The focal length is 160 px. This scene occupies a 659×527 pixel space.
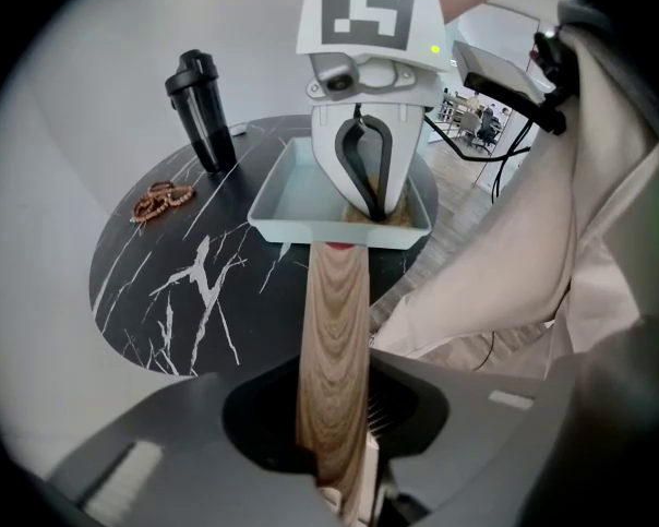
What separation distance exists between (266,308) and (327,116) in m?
0.17

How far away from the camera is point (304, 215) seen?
178mm

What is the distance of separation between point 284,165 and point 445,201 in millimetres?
1579

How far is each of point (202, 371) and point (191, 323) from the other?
0.04 m

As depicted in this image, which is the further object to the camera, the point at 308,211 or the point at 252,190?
the point at 252,190

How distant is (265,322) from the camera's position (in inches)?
4.78

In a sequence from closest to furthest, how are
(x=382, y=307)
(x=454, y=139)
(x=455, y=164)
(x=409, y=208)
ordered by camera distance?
(x=409, y=208)
(x=382, y=307)
(x=455, y=164)
(x=454, y=139)

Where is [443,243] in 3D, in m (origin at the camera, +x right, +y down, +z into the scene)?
(0.775, -0.137, 0.991)

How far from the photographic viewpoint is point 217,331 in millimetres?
115

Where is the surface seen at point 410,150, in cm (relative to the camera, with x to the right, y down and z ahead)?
(6.5, -9.2, 11.0)

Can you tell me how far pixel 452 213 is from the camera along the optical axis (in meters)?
1.17

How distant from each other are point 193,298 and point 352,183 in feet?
0.60

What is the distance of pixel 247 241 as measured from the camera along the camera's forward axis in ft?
0.54

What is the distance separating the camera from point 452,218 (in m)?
1.13

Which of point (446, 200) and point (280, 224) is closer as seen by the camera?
point (280, 224)

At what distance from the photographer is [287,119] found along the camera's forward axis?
45.1cm

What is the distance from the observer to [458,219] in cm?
112.8

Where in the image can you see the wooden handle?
[334,314]
